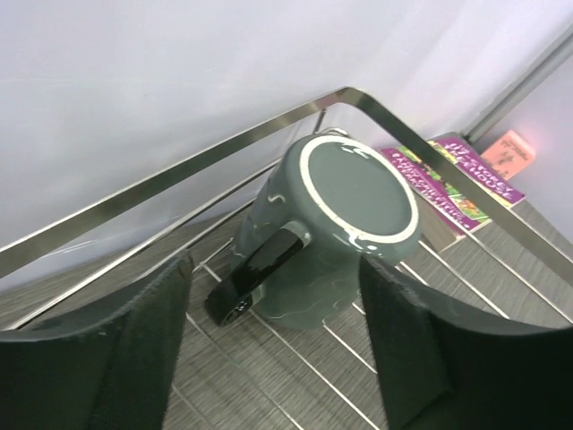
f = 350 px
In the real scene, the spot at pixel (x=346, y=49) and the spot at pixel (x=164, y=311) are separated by 19.2 cm, point to point.
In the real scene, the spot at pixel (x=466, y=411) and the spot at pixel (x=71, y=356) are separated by 7.6 cm, point to point.
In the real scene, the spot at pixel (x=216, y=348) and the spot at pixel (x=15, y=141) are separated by 14.9 cm, point to point.
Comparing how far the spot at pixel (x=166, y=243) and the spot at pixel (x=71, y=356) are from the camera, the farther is the spot at pixel (x=166, y=243).
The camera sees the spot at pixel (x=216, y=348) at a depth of 21.5 cm.
